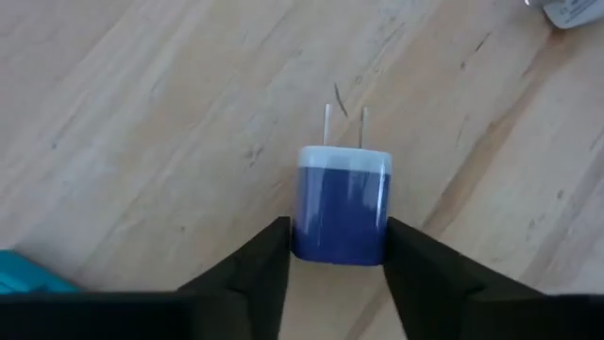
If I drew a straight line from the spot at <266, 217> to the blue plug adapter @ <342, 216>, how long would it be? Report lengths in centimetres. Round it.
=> ~3 centimetres
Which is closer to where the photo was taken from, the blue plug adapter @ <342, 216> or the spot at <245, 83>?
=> The nearer one is the blue plug adapter @ <342, 216>.
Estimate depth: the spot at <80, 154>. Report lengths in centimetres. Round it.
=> Close to 10 centimetres.
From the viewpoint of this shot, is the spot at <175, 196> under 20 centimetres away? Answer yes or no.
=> Yes.
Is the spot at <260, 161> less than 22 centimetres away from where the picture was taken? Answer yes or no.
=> Yes.
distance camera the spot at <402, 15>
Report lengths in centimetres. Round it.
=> It's about 12 centimetres away.
